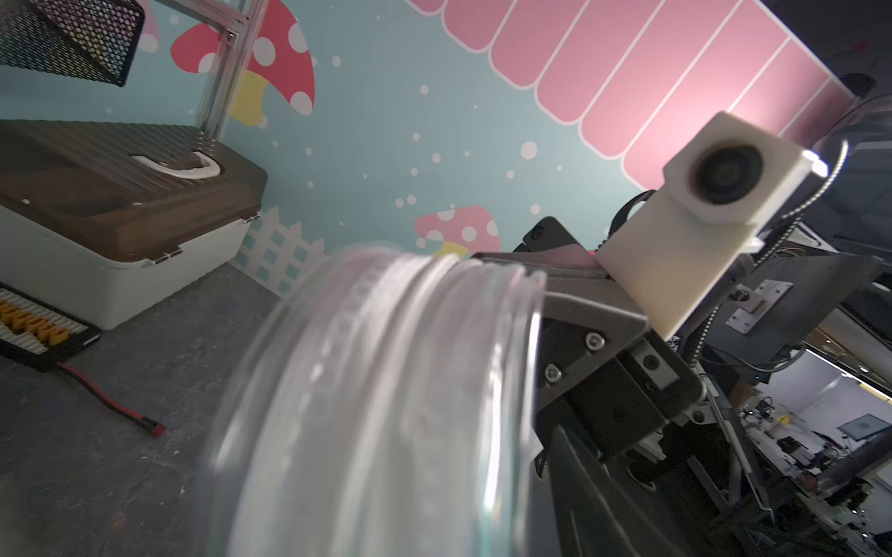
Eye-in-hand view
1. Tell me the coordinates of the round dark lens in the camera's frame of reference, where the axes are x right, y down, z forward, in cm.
[9.9, -3.3, 11.2]
